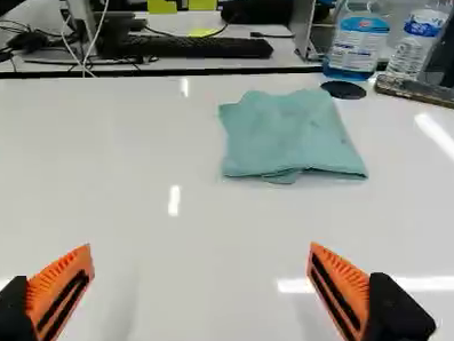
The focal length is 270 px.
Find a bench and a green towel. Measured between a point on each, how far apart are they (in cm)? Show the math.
Bench: pixel (49, 182), depth ~ 36.2 cm
Green towel: pixel (292, 136), depth ~ 38.9 cm
Offset in the image plane ~ 33.8 cm
Depth offset = 38.9 - 36.2 = 2.7 cm
Distance = sqrt(offset in the image plane**2 + depth offset**2) = sqrt(33.8**2 + 2.7**2) = 33.9 cm
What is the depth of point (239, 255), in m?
0.28
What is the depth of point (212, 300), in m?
0.24
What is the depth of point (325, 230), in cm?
30.1
